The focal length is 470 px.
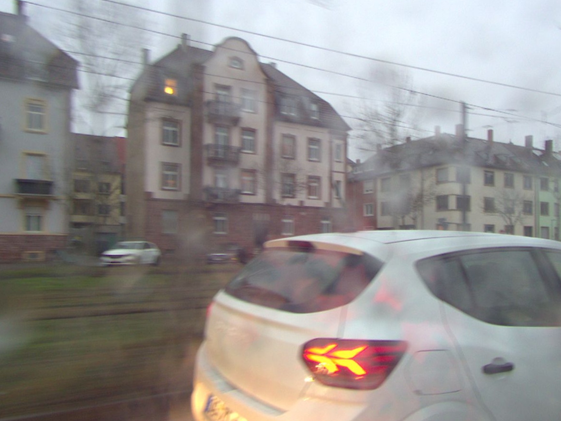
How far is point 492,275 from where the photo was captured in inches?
95.8

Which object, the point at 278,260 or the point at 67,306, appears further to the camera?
the point at 67,306

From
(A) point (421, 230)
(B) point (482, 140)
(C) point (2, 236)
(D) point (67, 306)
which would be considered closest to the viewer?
(D) point (67, 306)

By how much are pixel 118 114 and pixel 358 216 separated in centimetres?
5493

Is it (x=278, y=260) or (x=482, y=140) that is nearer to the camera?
(x=278, y=260)

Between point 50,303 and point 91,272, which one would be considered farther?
point 91,272

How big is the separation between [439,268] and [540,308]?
724mm

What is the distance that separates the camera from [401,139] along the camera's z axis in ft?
70.8

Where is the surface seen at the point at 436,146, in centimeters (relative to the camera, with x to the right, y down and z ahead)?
(725, -287, 2181)

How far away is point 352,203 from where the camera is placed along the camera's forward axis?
6882cm

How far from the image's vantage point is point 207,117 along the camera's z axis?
17.8 ft

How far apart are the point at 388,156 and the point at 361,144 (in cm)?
174

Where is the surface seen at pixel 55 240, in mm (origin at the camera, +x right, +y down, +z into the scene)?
(-15834, 2028, 33548)

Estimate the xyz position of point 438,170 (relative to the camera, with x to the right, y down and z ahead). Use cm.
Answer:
(1857, -454, 5496)

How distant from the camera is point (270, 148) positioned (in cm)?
4207

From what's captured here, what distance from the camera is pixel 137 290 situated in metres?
11.6

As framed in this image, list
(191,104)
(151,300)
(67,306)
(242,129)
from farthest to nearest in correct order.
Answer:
(242,129) > (151,300) > (67,306) > (191,104)

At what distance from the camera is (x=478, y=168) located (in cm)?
5584

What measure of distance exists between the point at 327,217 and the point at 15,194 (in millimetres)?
25993

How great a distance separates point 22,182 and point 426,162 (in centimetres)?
4288

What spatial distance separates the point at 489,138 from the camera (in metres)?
62.8

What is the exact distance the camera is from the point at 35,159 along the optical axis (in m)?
33.4

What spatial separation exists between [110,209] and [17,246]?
133 ft
